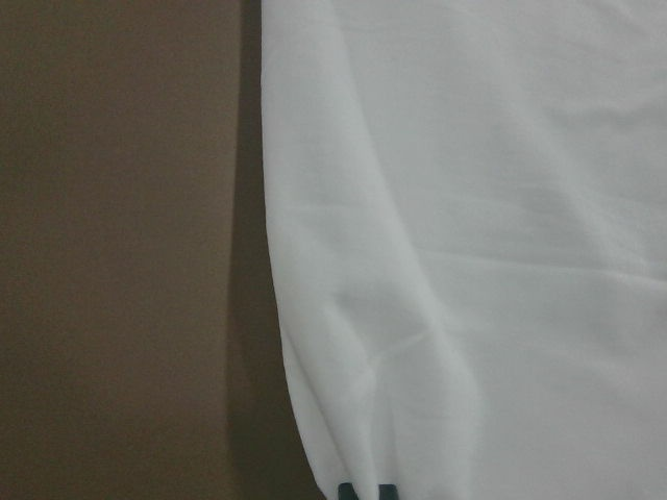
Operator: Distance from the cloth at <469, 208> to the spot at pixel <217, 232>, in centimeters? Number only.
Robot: 10.7
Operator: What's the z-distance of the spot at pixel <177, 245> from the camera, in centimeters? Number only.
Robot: 17.6
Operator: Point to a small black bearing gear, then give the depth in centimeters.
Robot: not in view
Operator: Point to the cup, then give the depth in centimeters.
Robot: can't see any cup
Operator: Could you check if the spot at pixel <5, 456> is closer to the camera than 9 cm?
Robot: no
